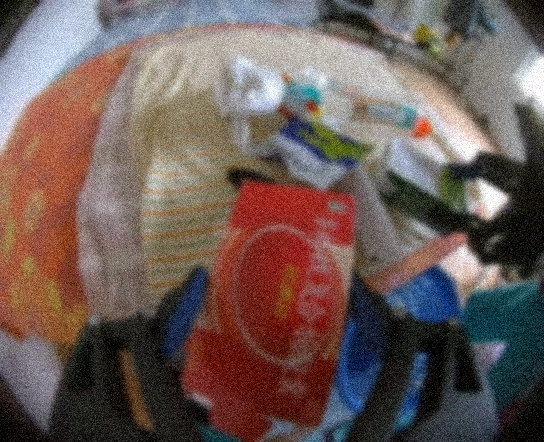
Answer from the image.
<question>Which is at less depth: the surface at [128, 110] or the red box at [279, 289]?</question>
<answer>the red box at [279, 289]</answer>
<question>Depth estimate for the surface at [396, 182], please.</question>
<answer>15.8 centimetres</answer>
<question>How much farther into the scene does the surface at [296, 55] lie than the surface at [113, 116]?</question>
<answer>10.4 centimetres</answer>
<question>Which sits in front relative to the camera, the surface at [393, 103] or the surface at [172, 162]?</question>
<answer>the surface at [172, 162]</answer>
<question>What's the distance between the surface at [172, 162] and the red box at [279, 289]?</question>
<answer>14.7 centimetres</answer>
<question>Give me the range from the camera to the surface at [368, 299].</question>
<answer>8.1 centimetres</answer>
